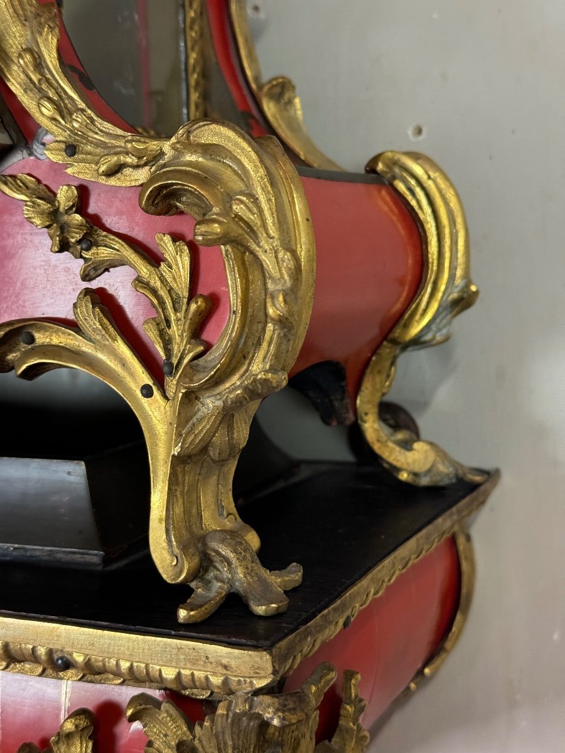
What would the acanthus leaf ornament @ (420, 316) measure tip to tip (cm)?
16.0
